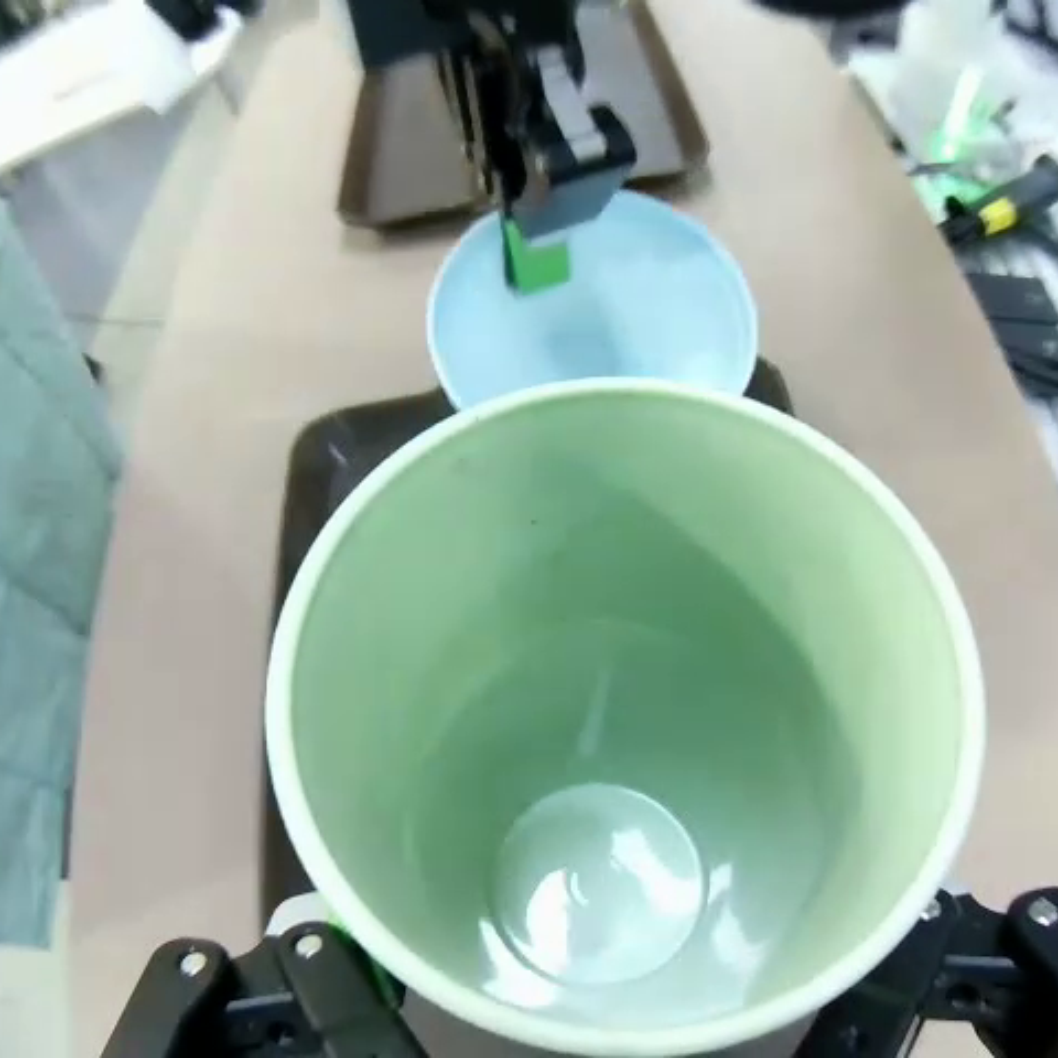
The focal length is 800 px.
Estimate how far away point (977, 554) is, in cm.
39.6
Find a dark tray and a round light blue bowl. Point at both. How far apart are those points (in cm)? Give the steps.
Dark tray: pixel (342, 446), depth ≈ 46.7 cm
Round light blue bowl: pixel (651, 303), depth ≈ 29.3 cm
Gap across the image ≈ 16.9 cm
Depth gap = 46.7 - 29.3 = 17.4 cm
Total distance = √(gap across the image² + depth gap²) = √(16.9² + 17.4²) = 24.3 cm
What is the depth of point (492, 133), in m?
0.235
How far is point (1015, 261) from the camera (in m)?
0.676
